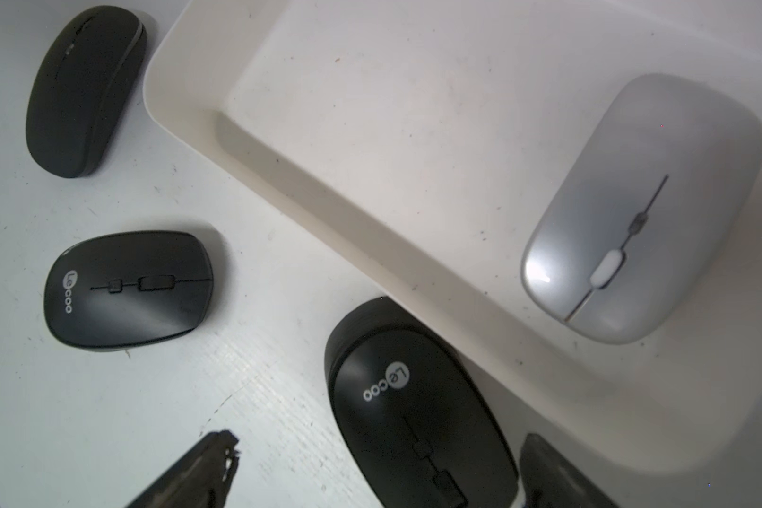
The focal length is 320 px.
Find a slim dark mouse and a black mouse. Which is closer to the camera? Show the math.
Slim dark mouse: pixel (128, 287), depth ≈ 15.9 cm
Black mouse: pixel (421, 433), depth ≈ 12.2 cm
Depths: 12.2 < 15.9
Closer: black mouse
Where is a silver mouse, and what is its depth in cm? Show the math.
Location: (629, 234)
Endpoints: (572, 328), (715, 91)
Apparent size = √((715 - 572)² + (328 - 91)²) = 277 px
True size ≈ 11.3 cm
Distance from the camera = focal length × true size / apparent size = 320 × 11.3 / 277 = 13.1 cm
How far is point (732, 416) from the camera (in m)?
0.124
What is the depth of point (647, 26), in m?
0.150
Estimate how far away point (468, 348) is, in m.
0.147
